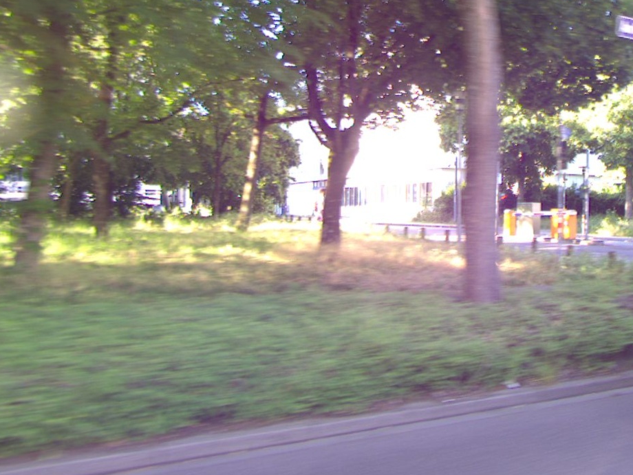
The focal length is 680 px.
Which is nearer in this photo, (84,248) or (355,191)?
(84,248)

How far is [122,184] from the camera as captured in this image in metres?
41.3

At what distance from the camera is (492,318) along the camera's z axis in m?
6.36

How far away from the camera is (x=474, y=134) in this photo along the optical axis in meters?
6.85

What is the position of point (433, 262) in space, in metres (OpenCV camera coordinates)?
(2.26, 0.47, 13.00)

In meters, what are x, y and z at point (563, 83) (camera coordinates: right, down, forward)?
(5.80, -3.49, 15.15)

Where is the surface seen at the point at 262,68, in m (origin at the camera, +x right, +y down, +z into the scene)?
(-0.70, -2.17, 9.18)

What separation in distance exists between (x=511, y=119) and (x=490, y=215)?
1127 inches

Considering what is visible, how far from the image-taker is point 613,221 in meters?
29.3

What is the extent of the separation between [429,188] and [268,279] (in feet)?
138

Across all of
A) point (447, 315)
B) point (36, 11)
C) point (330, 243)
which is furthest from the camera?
point (330, 243)

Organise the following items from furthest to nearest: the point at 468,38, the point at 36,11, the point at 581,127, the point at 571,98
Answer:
the point at 581,127, the point at 571,98, the point at 36,11, the point at 468,38

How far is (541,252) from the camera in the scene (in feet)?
45.0

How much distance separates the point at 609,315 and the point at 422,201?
145 ft

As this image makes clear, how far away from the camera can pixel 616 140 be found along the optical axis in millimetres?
30454

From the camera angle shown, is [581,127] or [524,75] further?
[581,127]

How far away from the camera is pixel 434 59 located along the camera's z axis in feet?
51.3

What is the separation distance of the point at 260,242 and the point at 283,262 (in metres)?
3.38

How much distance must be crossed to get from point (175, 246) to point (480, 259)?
9.52 meters

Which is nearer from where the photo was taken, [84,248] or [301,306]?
[301,306]

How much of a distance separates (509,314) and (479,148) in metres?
1.71

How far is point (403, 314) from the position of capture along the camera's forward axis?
247 inches

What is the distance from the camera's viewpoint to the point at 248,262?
1247 cm
